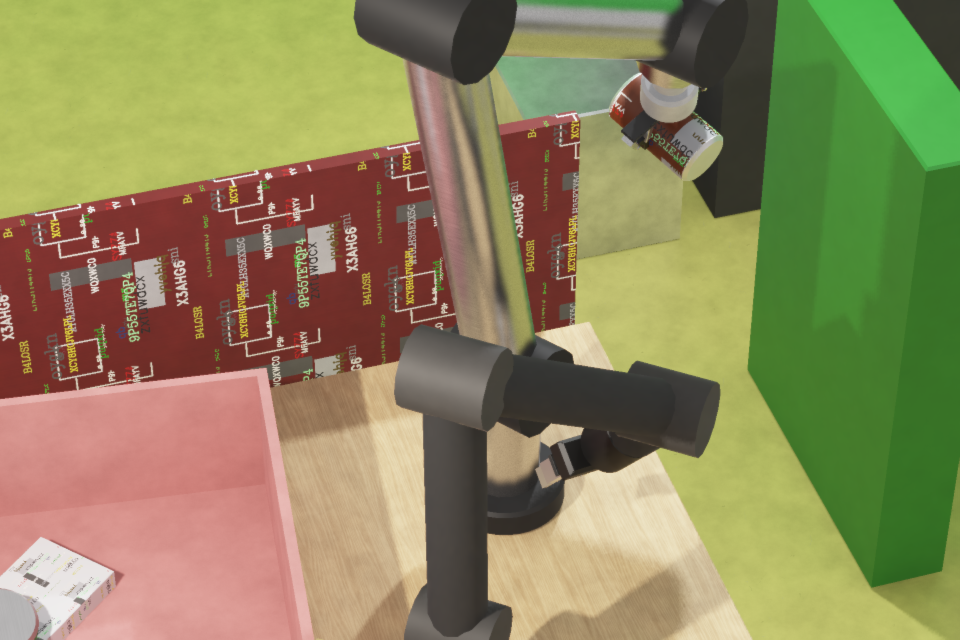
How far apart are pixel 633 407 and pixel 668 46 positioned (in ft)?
1.310

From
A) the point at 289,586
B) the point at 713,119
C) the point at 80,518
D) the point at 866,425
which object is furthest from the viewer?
the point at 713,119

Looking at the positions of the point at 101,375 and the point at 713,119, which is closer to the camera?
the point at 101,375

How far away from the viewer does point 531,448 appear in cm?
309.2

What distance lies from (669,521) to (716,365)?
5.293ft

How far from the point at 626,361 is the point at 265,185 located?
162.0cm

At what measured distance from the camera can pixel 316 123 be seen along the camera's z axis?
5.248 m

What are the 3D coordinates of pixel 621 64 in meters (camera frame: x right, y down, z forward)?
(0.245, -0.443, 4.842)

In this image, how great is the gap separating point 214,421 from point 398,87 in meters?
2.299

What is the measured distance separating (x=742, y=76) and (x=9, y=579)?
84.93 inches

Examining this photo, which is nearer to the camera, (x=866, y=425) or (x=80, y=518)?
(x=80, y=518)

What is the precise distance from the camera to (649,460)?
10.554 ft

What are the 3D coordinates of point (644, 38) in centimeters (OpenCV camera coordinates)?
(16.7, -28.5, 283.1)

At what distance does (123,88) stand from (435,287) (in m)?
2.069

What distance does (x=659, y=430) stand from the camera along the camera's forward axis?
277.4 centimetres

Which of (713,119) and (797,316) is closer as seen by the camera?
(797,316)

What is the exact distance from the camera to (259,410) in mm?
3108

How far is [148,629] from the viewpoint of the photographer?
3.017 meters

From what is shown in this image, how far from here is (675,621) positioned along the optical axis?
3.029m

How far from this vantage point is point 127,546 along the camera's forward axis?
10.205 feet

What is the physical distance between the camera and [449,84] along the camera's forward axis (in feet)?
8.673

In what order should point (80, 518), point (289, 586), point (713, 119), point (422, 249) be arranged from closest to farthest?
point (289, 586)
point (80, 518)
point (422, 249)
point (713, 119)

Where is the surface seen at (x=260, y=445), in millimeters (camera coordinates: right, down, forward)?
(-247, 141, 3144)
